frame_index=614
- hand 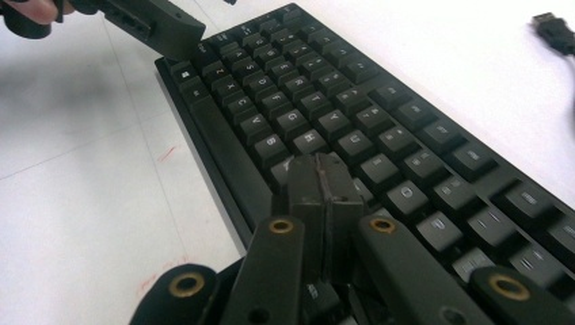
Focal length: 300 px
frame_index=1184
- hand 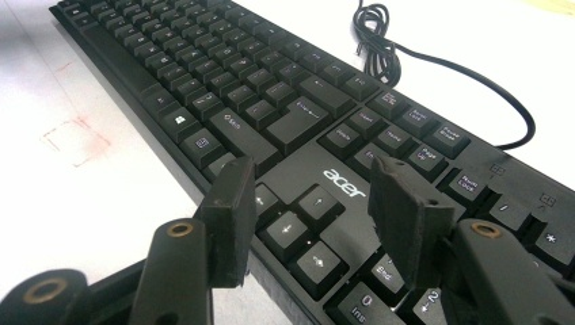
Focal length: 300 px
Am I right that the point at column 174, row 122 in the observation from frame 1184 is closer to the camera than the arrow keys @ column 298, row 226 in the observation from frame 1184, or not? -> No.
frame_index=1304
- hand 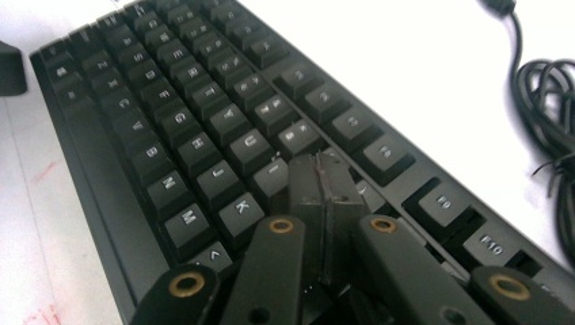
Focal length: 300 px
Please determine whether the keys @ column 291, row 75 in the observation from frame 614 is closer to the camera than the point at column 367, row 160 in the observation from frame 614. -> No.
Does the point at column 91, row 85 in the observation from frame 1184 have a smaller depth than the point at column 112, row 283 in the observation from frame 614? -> No.
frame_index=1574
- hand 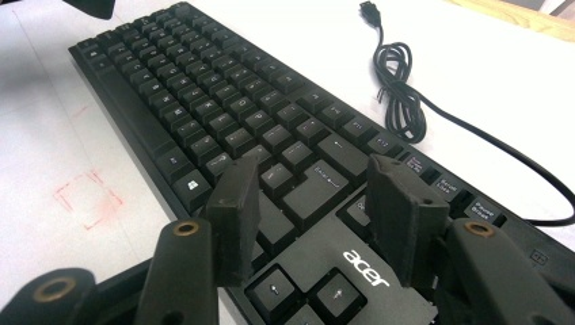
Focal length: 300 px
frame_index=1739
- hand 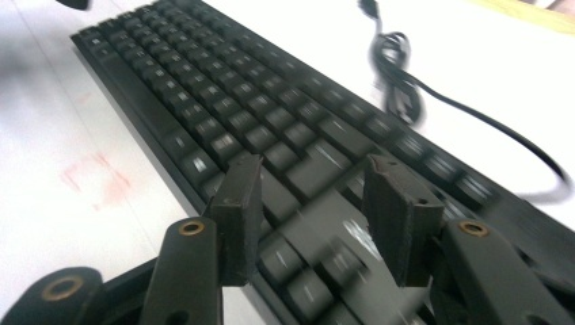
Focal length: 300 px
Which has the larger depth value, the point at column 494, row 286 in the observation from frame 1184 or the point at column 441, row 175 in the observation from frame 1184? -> The point at column 441, row 175 in the observation from frame 1184.
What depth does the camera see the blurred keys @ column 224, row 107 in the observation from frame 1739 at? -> 19.5 centimetres.
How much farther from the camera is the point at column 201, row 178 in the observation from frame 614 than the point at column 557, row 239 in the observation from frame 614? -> 5.7 centimetres.
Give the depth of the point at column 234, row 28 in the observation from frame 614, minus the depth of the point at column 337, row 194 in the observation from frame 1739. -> 7.3 centimetres.
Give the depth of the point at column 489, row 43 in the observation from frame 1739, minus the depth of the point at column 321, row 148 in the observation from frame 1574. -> 10.8 centimetres.
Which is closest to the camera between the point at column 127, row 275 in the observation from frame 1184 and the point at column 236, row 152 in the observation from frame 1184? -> The point at column 127, row 275 in the observation from frame 1184.
